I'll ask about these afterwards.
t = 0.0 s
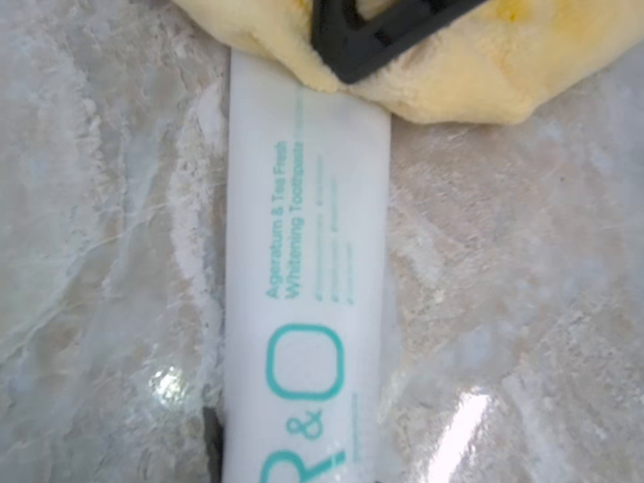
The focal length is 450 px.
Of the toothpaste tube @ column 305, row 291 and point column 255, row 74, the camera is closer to the toothpaste tube @ column 305, row 291.
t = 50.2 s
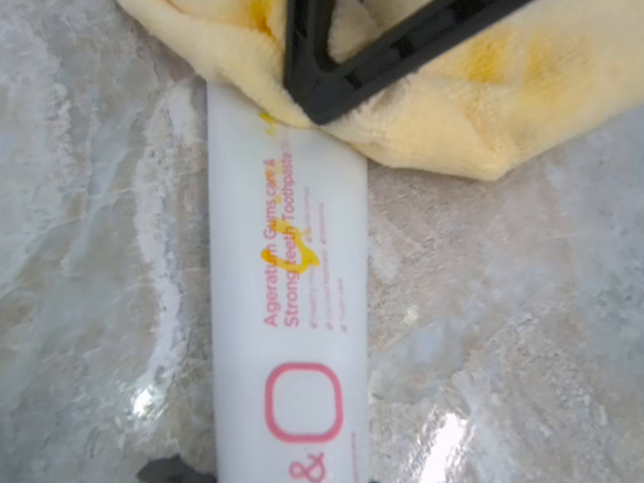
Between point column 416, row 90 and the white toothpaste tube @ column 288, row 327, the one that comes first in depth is the white toothpaste tube @ column 288, row 327.
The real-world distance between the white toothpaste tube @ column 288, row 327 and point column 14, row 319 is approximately 66 millimeters.
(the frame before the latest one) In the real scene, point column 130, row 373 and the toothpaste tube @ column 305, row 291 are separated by 47 millimeters, point to point.
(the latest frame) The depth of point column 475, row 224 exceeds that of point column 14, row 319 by 38 millimeters.
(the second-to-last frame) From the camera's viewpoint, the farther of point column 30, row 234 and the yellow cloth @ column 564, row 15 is the yellow cloth @ column 564, row 15.
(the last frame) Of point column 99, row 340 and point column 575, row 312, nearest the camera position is point column 99, row 340.
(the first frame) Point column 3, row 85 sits 119 millimeters from the camera.
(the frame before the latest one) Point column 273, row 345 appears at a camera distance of 89 millimeters.
